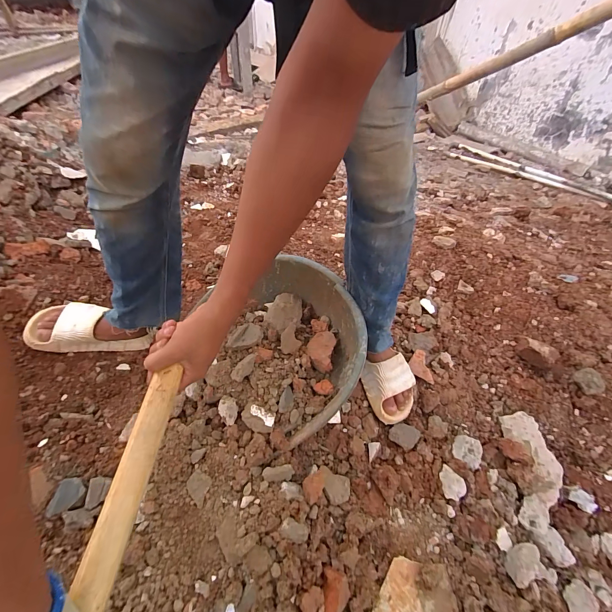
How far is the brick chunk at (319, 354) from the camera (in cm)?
70.8
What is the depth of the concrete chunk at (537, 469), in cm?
68.2
